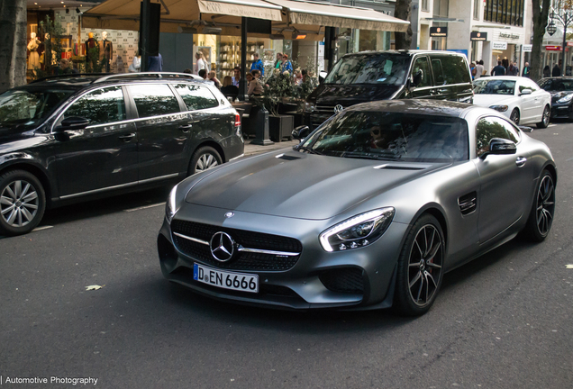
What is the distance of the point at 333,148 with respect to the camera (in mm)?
5695

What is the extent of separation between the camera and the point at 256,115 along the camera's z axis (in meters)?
15.8

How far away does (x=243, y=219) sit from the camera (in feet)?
14.2

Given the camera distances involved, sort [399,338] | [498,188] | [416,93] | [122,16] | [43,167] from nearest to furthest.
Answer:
1. [399,338]
2. [498,188]
3. [43,167]
4. [416,93]
5. [122,16]

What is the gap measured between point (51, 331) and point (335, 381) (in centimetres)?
193

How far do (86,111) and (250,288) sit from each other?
4463 millimetres

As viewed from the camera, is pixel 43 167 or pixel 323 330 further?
pixel 43 167

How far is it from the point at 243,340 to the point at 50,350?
45.8 inches

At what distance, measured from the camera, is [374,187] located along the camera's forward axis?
4.57m

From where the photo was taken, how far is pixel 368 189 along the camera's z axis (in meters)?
4.54

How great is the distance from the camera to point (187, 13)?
60.6 ft

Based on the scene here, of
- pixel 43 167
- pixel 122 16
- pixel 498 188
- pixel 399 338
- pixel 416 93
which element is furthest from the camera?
pixel 122 16

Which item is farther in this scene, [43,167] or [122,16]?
[122,16]

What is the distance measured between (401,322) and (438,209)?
843 mm

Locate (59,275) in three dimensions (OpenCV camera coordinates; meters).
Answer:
(-1.90, 0.68, 5.56)

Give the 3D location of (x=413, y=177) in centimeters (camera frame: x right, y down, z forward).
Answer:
(91, -12, 477)

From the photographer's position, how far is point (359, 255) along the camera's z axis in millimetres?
4109

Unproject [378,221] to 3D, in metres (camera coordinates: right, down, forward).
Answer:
(0.59, 0.17, 4.25)

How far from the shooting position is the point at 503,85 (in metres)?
19.3

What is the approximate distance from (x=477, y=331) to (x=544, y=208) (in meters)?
2.68

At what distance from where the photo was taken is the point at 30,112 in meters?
7.71

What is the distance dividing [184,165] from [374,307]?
517 cm

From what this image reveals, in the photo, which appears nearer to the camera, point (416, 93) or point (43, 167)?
point (43, 167)
